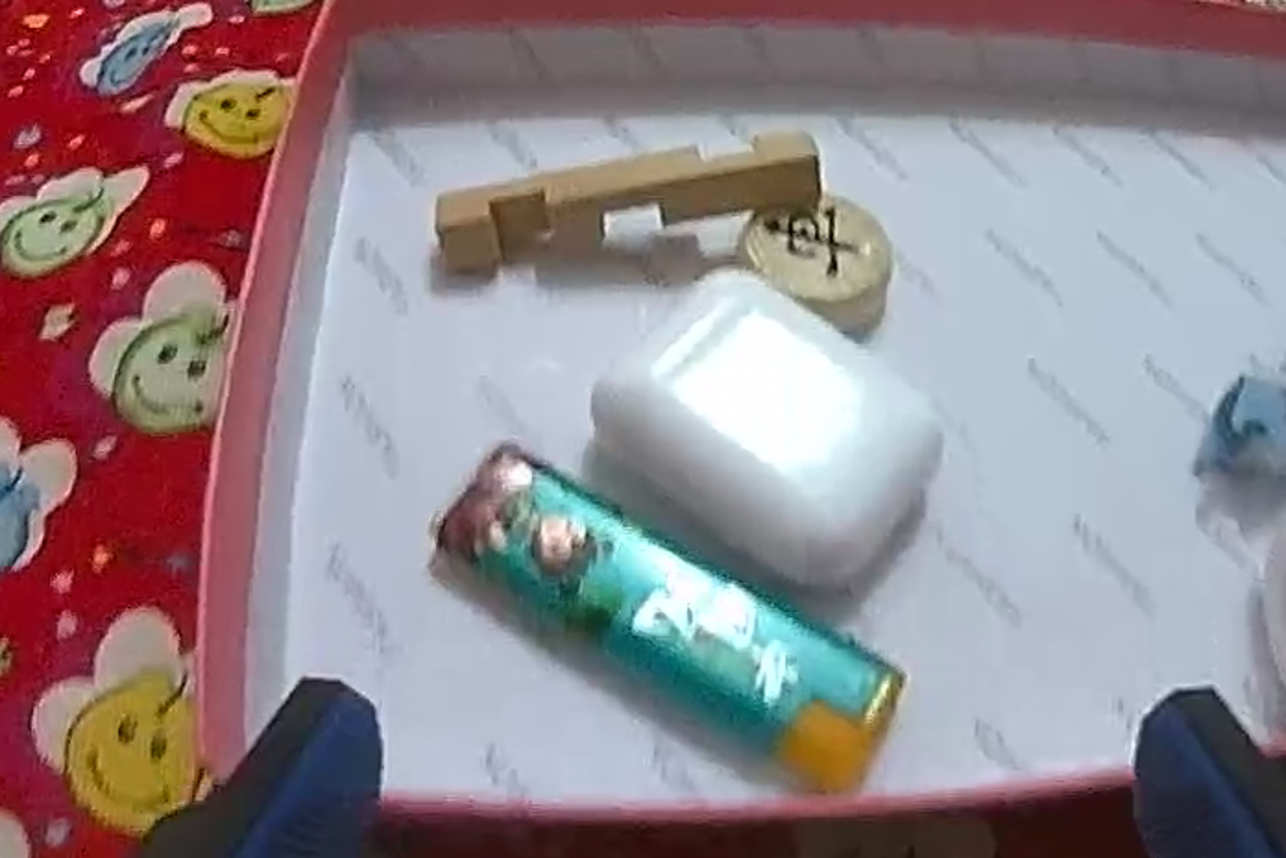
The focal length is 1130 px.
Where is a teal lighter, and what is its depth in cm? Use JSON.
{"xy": [671, 612], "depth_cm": 17.6}
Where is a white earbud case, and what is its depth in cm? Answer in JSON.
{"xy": [773, 428], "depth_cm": 18.6}
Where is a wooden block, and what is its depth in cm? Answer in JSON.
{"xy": [632, 193], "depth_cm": 21.6}
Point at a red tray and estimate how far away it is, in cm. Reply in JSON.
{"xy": [283, 317], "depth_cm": 19.3}
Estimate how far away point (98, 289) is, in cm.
20.8
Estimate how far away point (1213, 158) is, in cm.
26.7
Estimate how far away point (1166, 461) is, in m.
0.21
